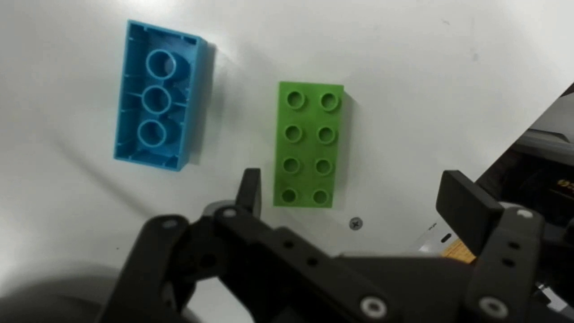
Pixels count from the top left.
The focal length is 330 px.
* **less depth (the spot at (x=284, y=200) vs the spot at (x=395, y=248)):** the spot at (x=284, y=200)
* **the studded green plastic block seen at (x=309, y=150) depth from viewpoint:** 170mm
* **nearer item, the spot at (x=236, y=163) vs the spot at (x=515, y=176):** the spot at (x=236, y=163)
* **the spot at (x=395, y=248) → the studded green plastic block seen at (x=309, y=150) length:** 88mm
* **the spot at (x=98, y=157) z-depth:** 182mm
